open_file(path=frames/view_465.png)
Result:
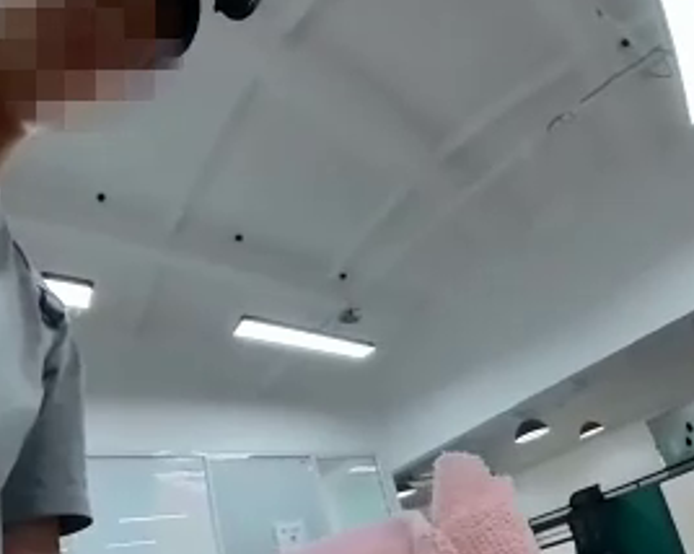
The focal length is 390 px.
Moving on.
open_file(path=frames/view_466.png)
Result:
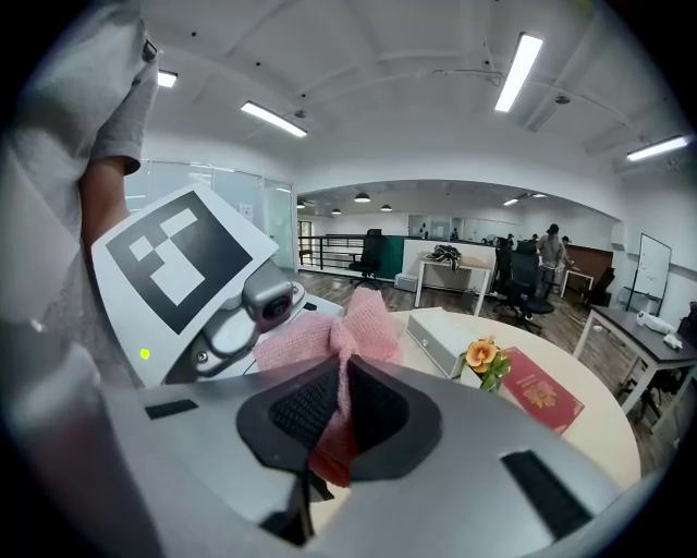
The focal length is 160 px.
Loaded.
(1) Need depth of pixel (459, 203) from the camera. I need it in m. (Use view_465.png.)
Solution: Roughly 2.67 m from the viewpoint.
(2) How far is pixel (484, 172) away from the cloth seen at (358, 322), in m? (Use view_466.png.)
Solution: Best guess: 3.69 m.
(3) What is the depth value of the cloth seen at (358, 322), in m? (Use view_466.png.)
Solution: Roughly 0.12 m from the viewpoint.
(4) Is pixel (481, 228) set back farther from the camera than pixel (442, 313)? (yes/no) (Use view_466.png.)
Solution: yes
